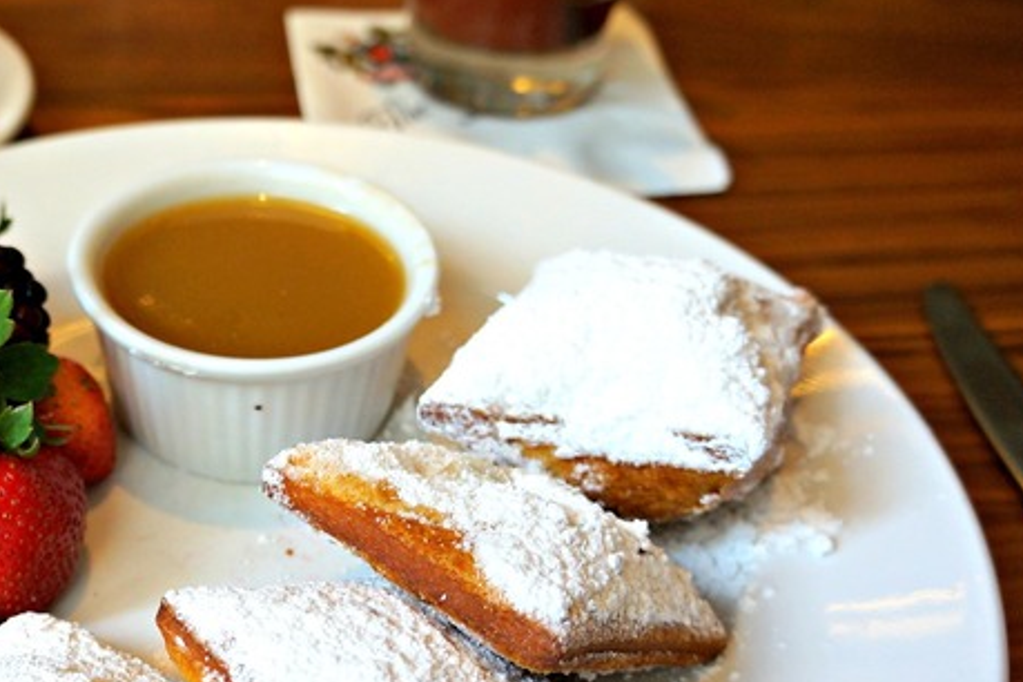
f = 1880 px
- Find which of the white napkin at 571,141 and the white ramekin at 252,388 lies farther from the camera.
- The white napkin
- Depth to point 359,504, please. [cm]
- 34.0 cm
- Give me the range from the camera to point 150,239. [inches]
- 16.2 in
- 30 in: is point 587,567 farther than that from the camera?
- Nope
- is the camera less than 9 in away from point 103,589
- Nope
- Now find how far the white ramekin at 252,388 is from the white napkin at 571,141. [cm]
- 15.9 cm
